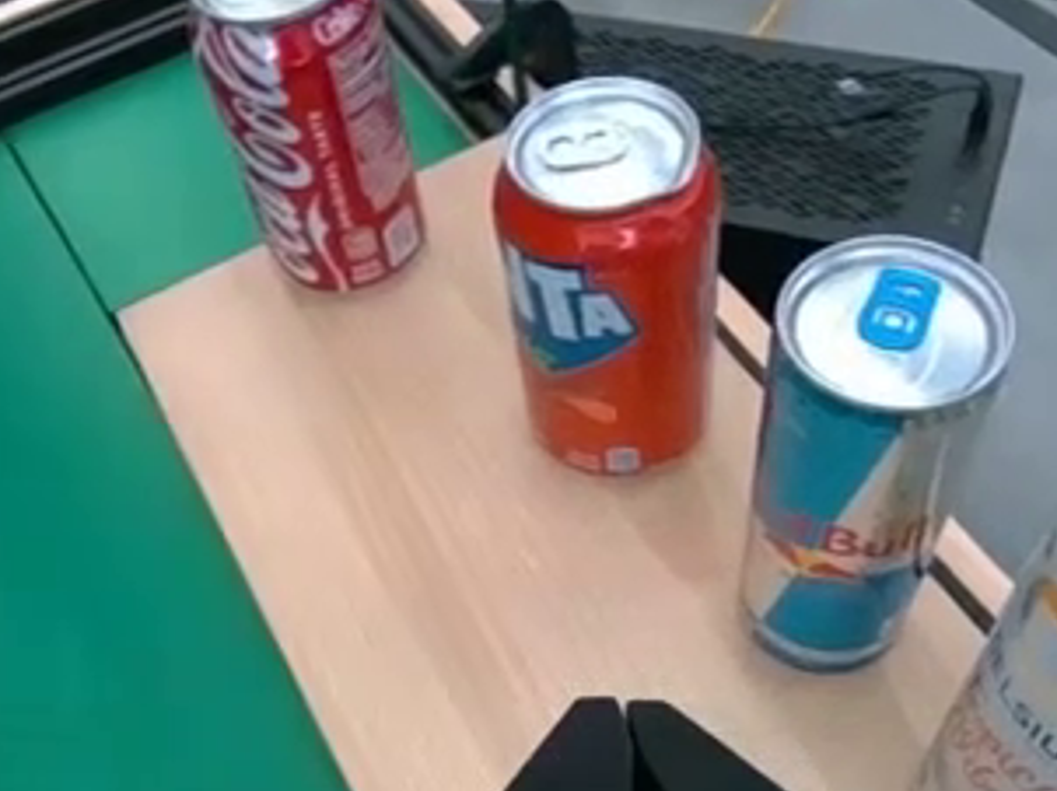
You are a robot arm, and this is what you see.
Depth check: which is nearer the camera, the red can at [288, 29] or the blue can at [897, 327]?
the blue can
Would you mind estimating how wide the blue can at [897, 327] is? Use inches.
approx. 1.9in
